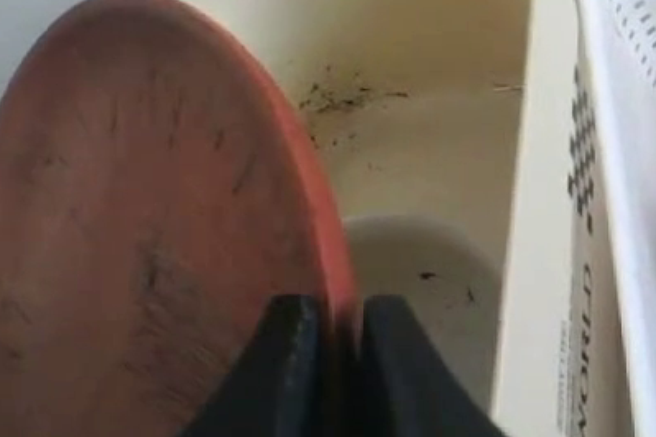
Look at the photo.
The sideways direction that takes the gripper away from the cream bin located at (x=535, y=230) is left.
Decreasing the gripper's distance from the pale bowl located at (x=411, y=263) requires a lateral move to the right.
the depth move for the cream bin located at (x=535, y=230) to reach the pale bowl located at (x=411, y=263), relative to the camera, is farther
